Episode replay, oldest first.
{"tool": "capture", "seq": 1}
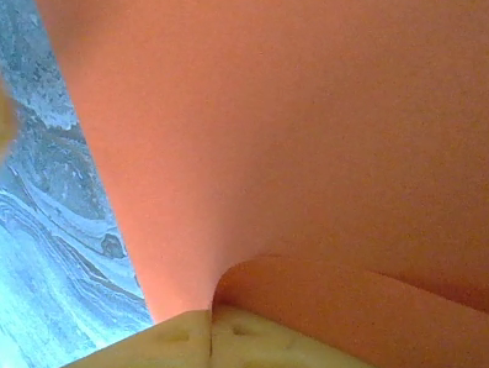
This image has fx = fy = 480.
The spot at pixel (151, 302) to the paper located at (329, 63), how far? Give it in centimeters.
Just about 7.5 centimeters.
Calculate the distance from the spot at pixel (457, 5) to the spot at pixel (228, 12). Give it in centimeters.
~2.8 centimeters
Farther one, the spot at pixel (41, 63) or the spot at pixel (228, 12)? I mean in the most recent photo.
The spot at pixel (41, 63) lies farther out.
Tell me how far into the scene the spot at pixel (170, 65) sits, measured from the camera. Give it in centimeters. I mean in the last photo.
About 7.3 centimeters from the camera.
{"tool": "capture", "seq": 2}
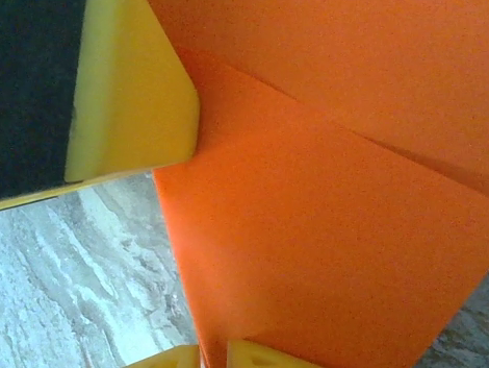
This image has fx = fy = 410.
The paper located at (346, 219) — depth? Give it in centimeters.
Roughly 8.0 centimeters from the viewpoint.
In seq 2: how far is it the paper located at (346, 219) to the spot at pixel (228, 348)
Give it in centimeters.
~3.8 centimeters
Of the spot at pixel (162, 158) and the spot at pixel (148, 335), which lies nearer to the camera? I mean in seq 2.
Going with the spot at pixel (162, 158).
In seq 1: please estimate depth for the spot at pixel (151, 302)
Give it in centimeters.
Depth: 11.1 centimeters.
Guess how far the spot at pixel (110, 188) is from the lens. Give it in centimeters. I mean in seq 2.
Approximately 10.4 centimeters.
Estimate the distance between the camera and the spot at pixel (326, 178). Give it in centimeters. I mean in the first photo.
The depth is 6.4 centimeters.
